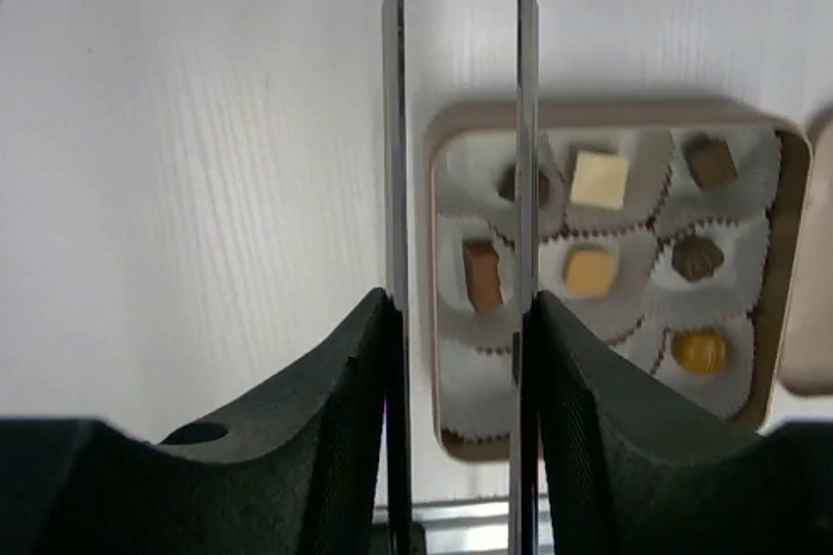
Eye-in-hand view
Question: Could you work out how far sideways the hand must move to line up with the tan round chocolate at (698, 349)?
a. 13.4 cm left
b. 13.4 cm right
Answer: b. 13.4 cm right

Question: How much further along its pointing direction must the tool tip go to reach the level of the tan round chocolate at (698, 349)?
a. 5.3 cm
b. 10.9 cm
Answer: b. 10.9 cm

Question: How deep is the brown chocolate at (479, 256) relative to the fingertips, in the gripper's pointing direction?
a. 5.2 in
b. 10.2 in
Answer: a. 5.2 in

